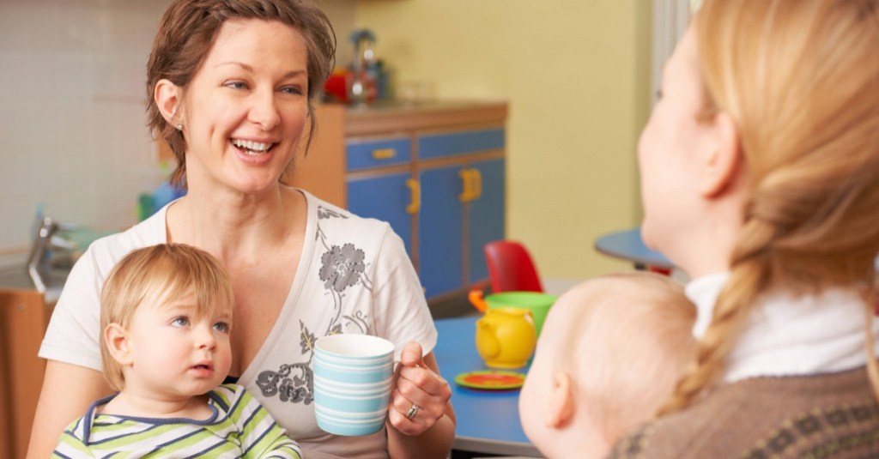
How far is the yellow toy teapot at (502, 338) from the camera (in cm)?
204.5
